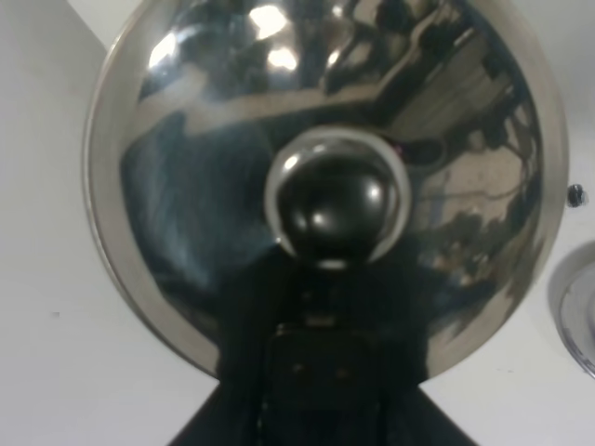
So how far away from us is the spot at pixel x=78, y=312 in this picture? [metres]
~0.349m
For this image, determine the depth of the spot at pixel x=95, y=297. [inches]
~14.0in
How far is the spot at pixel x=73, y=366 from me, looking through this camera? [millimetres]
~340mm
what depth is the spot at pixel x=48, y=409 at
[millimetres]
~327mm
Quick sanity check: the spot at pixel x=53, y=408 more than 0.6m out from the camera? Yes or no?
No
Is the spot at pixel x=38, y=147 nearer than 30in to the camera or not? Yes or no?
Yes
